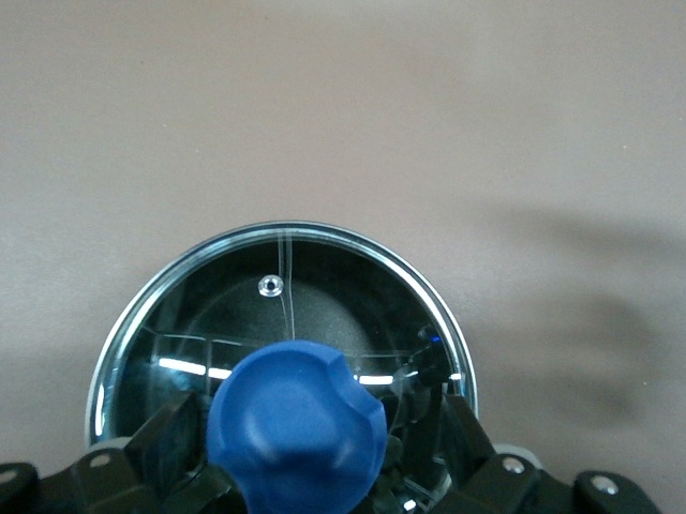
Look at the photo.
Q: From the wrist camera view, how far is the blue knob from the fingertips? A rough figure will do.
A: about 2cm
